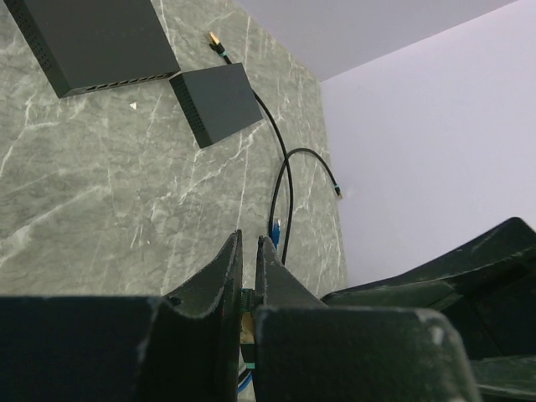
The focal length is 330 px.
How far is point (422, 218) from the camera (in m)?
0.77
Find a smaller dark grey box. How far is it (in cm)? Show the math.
Location: (219, 100)
Edge pixels: (203, 69), (233, 133)
Apparent span = √((233 − 203)² + (133 − 69)²) = 71 px
Actual span ≈ 9.8 cm
Depth = focal length × actual span / apparent span = 330 × 9.8 / 71 = 45.5 cm
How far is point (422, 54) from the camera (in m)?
0.81
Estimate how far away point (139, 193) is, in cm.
36.4
